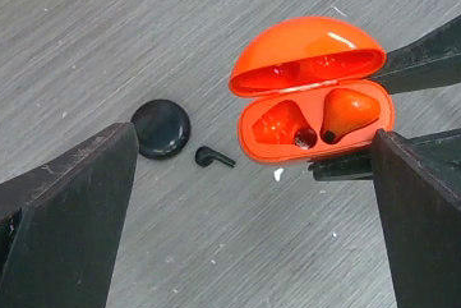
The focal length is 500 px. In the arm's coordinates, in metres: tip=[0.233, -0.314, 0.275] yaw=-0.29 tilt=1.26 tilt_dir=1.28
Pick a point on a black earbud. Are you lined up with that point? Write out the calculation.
Black earbud: pixel (206, 155)
Where the gripper would land, going straight down: (252, 139)
Gap right in the image: about -0.039 m
Gap up in the image: about 0.050 m, ignoring height (the point only appears below the landing spot because of the viewpoint)
Image right, in the arm's axes = (cos(yaw), sin(yaw)) = (cos(-0.29), sin(-0.29)) = (0.958, -0.286)
Image up, in the arm's axes = (-sin(yaw), cos(yaw)) = (0.286, 0.958)
Move = gap right * image right + gap up * image up = -0.039 * (0.958, -0.286) + 0.050 * (0.286, 0.958) = (-0.023, 0.059) m
Goal = tip + move = (0.233, -0.314) + (-0.023, 0.059) = (0.210, -0.255) m
Length of the move = sqrt((-0.023)^2 + 0.059^2) = 0.063 m
Lined up (within 0.02 m)? 0.063 >= 0.02, so no
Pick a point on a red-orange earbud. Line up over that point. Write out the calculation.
Red-orange earbud: pixel (351, 110)
Where the gripper would land, going straight down: (252, 139)
Gap right in the image: about 0.029 m
Gap up in the image: about 0.008 m
Image right, in the arm's axes = (cos(yaw), sin(yaw)) = (cos(-0.29), sin(-0.29)) = (0.958, -0.286)
Image up, in the arm's axes = (-sin(yaw), cos(yaw)) = (0.286, 0.958)
Move = gap right * image right + gap up * image up = 0.029 * (0.958, -0.286) + 0.008 * (0.286, 0.958) = (0.030, -0.001) m
Goal = tip + move = (0.233, -0.314) + (0.030, -0.001) = (0.263, -0.315) m
Length of the move = sqrt(0.030^2 + (-0.001)^2) = 0.030 m
Lined up already (within 0.02 m)? 0.030 >= 0.02, so no
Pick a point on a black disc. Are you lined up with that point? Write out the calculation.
Black disc: pixel (161, 122)
Where the gripper would land, going straight down: (252, 139)
Gap right in the image: about -0.074 m
Gap up in the image: about 0.073 m
Image right, in the arm's axes = (cos(yaw), sin(yaw)) = (cos(-0.29), sin(-0.29)) = (0.958, -0.286)
Image up, in the arm's axes = (-sin(yaw), cos(yaw)) = (0.286, 0.958)
Move = gap right * image right + gap up * image up = -0.074 * (0.958, -0.286) + 0.073 * (0.286, 0.958) = (-0.050, 0.091) m
Goal = tip + move = (0.233, -0.314) + (-0.050, 0.091) = (0.183, -0.223) m
Length of the move = sqrt((-0.050)^2 + 0.091^2) = 0.104 m
Lined up (within 0.02 m)? 0.104 >= 0.02, so no
